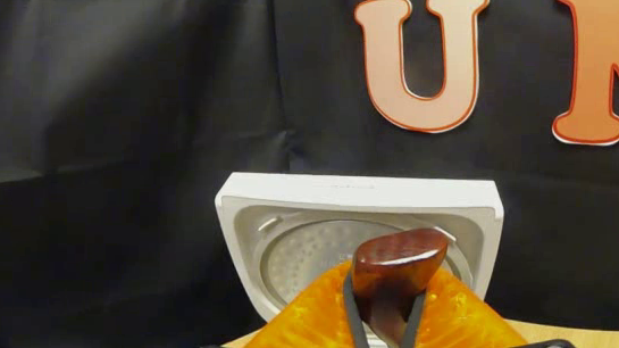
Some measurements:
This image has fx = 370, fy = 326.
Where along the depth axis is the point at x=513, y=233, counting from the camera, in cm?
Depth: 55 cm.
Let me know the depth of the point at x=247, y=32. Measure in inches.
That's 31 in.
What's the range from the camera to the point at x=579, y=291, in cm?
Its depth is about 48 cm.
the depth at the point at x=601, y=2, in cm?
Roughly 32 cm.
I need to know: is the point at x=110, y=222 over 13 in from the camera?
Yes
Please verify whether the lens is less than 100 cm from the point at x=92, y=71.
Yes
